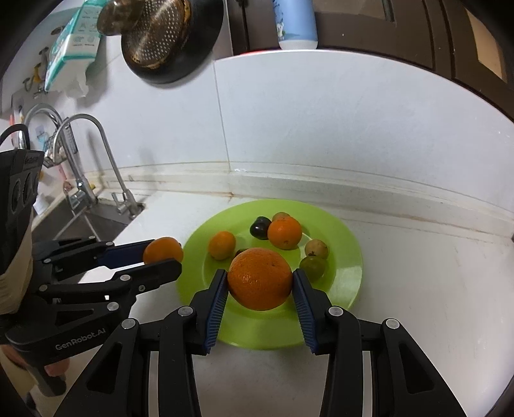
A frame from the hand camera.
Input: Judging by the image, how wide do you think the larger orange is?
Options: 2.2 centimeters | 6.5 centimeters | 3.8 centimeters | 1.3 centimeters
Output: 3.8 centimeters
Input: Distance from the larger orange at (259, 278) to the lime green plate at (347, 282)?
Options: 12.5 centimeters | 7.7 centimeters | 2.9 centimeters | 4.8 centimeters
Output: 12.5 centimeters
